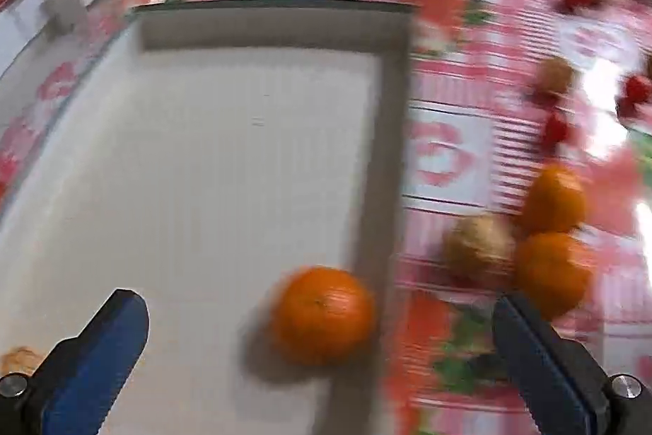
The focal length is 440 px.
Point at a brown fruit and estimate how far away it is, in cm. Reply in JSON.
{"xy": [479, 248], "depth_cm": 17.0}
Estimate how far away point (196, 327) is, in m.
0.183
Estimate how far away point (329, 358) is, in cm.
15.1
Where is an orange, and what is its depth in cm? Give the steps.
Pixel: (322, 312)
Opposite edges: (269, 316), (375, 316)
Apparent span = 375 − 269 = 106 px
Real span ≈ 3.9 cm
Depth = focal length × real span ÷ apparent span = 440 × 3.9 ÷ 106 = 16.2 cm
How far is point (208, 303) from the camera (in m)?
0.189
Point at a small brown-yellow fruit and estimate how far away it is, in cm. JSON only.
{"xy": [21, 360], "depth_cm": 15.6}
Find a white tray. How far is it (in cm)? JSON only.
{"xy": [201, 146], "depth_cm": 24.5}
